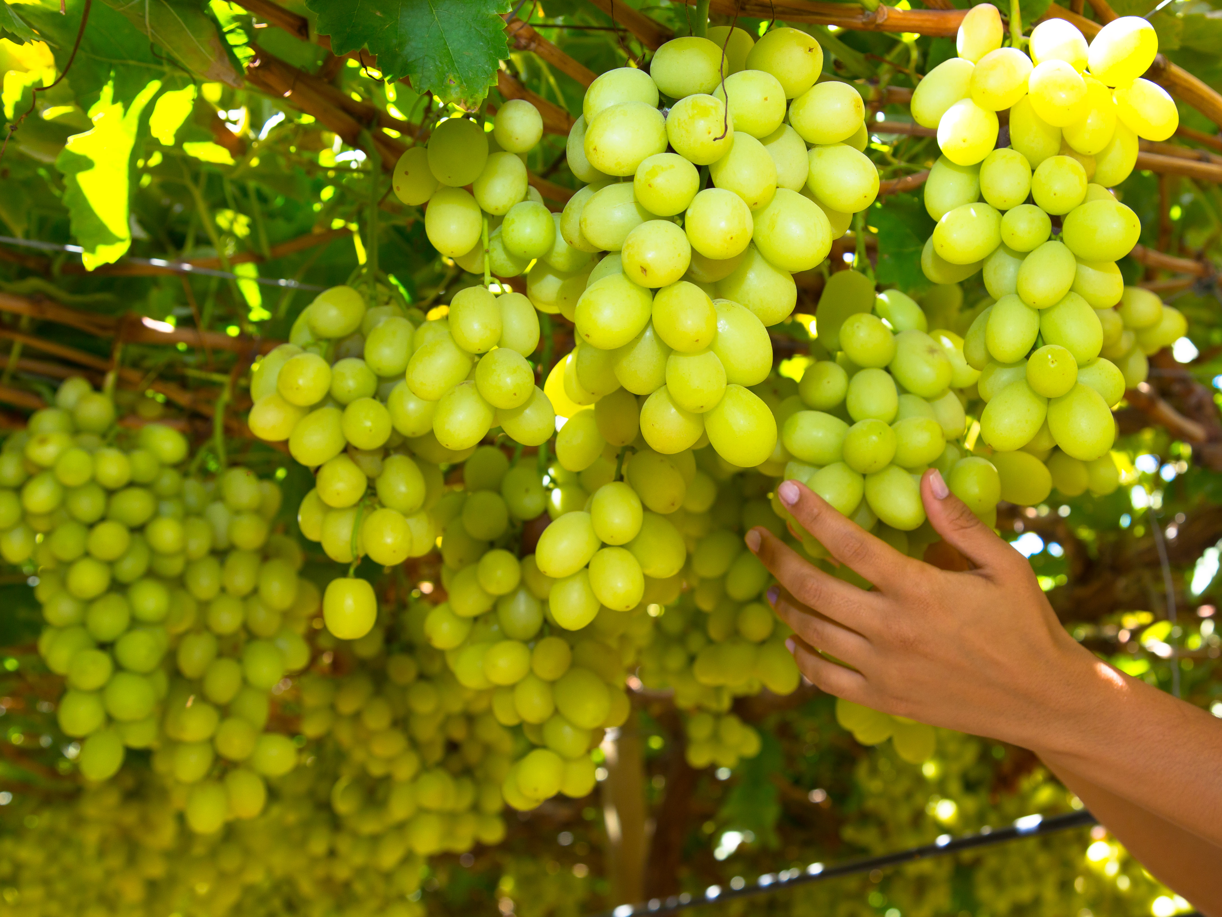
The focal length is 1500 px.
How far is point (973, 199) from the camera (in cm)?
64.3
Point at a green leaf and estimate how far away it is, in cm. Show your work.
Position in the image: (103, 175)
Edge pixels: (88, 270), (113, 82)
Size in the image = sqrt((113 - 88)^2 + (270 - 82)^2) = 190 px
True size: about 9.9 cm
Distance from the camera = focal length * true size / size in the image = 1500 * 9.9 / 190 = 78.2 cm
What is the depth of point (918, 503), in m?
0.675
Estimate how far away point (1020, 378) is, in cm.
66.3
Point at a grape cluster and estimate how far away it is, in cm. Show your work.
Position in the image: (155, 599)
Edge pixels: (57, 394), (259, 808)
Size in the image = sqrt((259 - 57)^2 + (808 - 394)^2) = 461 px
True size: about 30.8 cm
Distance from the camera = focal length * true size / size in the image = 1500 * 30.8 / 461 = 100.2 cm
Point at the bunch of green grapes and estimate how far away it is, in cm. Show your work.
Position in the image: (1020, 248)
Edge pixels: (1035, 28), (1069, 493)
Size in the image = sqrt((1069 - 1035)^2 + (493 - 28)^2) = 466 px
True size: about 19.7 cm
Distance from the camera = focal length * true size / size in the image = 1500 * 19.7 / 466 = 63.4 cm
